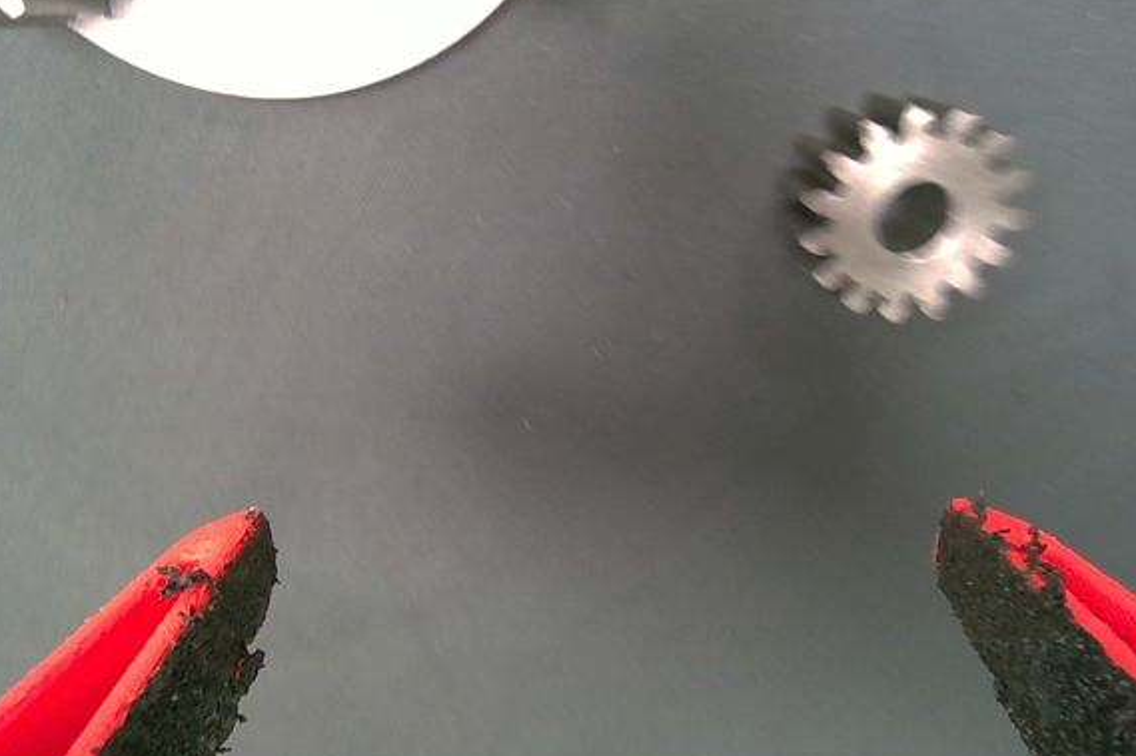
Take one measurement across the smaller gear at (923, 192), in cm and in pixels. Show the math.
Real size ≈ 4.2 cm
Edge pixels: (861, 312), (966, 112)
Size in pixels = √((966 - 861)² + (312 - 112)²) = 226 px
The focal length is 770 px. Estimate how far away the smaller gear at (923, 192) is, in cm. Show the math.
Depth = focal length × real size / size in pixels = 770 × 4.2 / 226 = 14.3 cm
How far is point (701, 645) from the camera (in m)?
0.223
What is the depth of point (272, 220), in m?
0.176
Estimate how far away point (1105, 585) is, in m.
0.077
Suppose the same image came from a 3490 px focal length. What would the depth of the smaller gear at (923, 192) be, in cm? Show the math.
Depth = focal length × real size / size in pixels = 3490 × 4.2 / 226 = 64.9 cm
